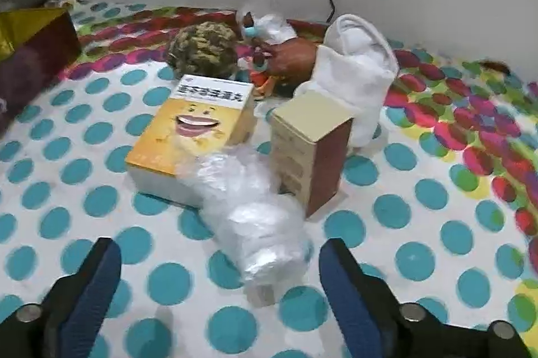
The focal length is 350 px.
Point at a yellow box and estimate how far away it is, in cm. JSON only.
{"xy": [190, 132], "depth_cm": 19.7}
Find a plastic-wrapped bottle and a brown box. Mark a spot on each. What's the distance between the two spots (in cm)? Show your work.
Plastic-wrapped bottle: at (254, 216), depth: about 15.1 cm
Brown box: at (310, 155), depth: about 14.8 cm
Gap in the image plane: about 3.7 cm
Depth gap = 15.1 - 14.8 = 0.3 cm
Total distance = sqrt(gap in the image plane^2 + depth gap^2) = sqrt(3.7^2 + 0.3^2) = 3.7 cm
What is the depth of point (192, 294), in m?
0.162
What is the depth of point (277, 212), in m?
0.153
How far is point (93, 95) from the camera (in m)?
0.284
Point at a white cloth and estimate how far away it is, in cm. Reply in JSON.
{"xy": [360, 76], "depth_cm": 17.1}
